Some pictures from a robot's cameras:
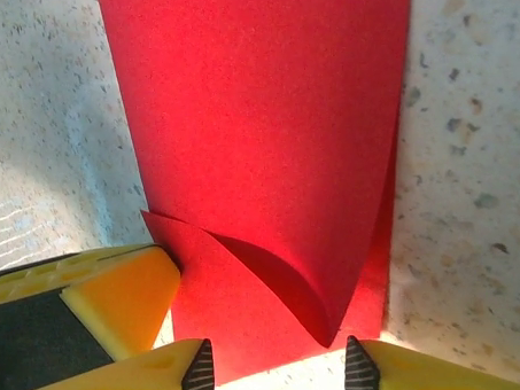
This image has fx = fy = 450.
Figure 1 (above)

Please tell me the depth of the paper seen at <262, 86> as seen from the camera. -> 9.7 centimeters
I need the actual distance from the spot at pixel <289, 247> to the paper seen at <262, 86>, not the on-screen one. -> 3.9 centimeters
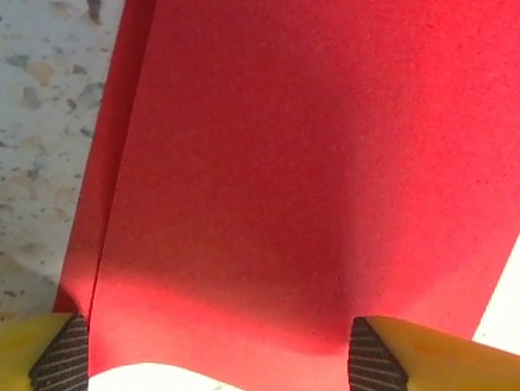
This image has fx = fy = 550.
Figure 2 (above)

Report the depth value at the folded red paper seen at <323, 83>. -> 9.1 centimeters
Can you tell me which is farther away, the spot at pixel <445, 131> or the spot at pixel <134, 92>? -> the spot at pixel <445, 131>
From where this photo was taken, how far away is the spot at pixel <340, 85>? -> 9.3 centimeters
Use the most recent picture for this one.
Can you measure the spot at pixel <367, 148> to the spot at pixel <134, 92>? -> 4.6 centimeters
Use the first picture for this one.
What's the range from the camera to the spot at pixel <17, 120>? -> 23.6 centimeters
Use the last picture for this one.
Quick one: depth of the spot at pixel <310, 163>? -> 9.8 centimeters
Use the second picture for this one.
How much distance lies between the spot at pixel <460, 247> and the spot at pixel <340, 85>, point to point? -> 5.6 centimeters
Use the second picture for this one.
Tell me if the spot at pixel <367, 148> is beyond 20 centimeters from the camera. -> no
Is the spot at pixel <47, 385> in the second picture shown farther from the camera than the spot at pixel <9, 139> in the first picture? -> no
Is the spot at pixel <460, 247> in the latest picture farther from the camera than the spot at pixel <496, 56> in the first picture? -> yes
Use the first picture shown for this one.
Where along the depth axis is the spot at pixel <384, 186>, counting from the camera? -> 8.4 centimeters
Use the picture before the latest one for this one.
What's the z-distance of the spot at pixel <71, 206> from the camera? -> 22.5 centimeters
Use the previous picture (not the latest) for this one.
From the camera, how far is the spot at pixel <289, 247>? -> 11.0 centimeters
